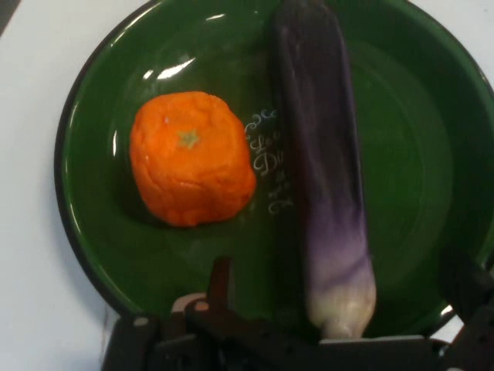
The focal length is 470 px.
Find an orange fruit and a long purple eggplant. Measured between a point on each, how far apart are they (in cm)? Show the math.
Orange fruit: at (192, 158), depth ~ 20.4 cm
Long purple eggplant: at (324, 194), depth ~ 21.4 cm
Offset across the image ~ 6.1 cm
Depth offset = 21.4 - 20.4 = 1.0 cm
Straight-line distance = sqrt(offset across the image**2 + depth offset**2) = sqrt(6.1**2 + 1.0**2) = 6.2 cm
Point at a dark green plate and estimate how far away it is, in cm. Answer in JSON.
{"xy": [408, 154], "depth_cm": 25.3}
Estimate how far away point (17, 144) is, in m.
0.26
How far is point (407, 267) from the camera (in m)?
0.23
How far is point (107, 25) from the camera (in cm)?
29.6
